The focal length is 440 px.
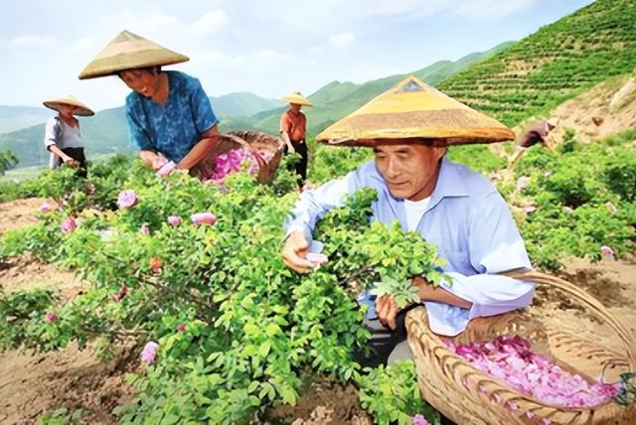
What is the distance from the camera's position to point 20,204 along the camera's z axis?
26.3 feet

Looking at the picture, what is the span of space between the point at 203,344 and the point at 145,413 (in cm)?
51

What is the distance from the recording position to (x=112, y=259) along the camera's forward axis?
1752 mm

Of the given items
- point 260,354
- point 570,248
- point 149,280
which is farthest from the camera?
point 570,248

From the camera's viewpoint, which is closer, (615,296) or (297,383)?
(297,383)

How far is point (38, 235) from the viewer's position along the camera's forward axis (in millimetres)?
2230

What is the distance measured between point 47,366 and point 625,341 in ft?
10.7

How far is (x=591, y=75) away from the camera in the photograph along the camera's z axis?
97.9 feet

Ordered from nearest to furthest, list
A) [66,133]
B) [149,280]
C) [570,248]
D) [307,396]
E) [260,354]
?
[260,354] < [149,280] < [307,396] < [570,248] < [66,133]

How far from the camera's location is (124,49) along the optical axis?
268 centimetres

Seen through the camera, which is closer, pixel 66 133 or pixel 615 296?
pixel 615 296

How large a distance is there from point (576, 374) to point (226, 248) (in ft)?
4.91

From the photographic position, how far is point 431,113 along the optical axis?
62.2 inches

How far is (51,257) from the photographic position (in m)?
2.33

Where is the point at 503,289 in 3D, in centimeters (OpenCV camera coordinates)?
(66, 27, 155)

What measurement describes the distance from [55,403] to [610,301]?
4.34m

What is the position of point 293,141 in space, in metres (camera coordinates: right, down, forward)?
(-0.41, -1.19, 7.29)

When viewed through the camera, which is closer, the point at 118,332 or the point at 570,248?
the point at 118,332

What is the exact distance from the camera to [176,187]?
6.96 ft

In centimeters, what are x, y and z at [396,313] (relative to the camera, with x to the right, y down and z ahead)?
(30, 39, 170)

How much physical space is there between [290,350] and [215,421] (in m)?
0.30

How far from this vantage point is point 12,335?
7.06ft

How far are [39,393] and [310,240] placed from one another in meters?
2.15
